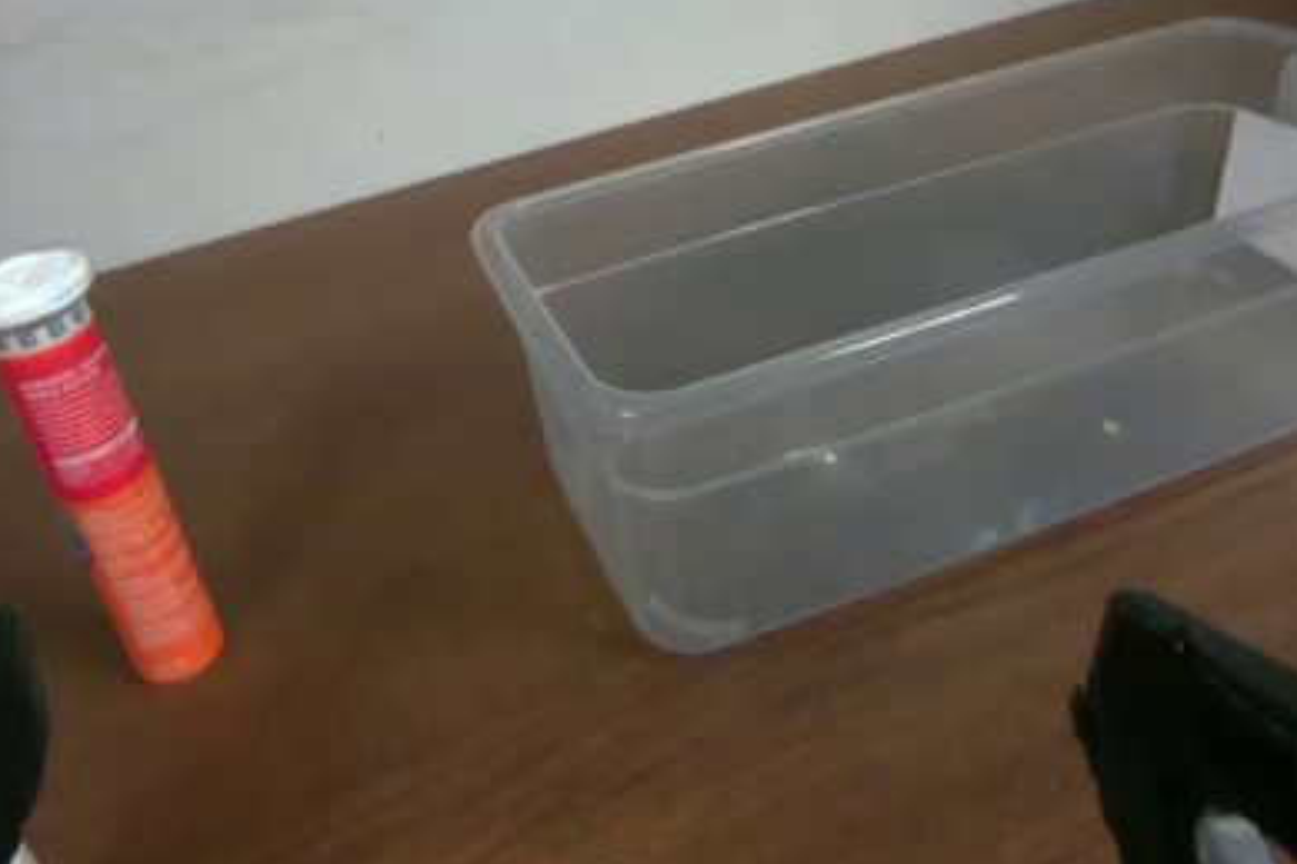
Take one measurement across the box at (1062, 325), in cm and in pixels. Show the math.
Real size ≈ 15.6 cm
Endpoints: (977, 77), (1121, 494)
Size in the image = √((1121 − 977)² + (494 − 77)²) = 441 px
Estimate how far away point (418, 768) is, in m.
0.295
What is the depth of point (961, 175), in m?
0.411
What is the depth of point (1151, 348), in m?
0.314
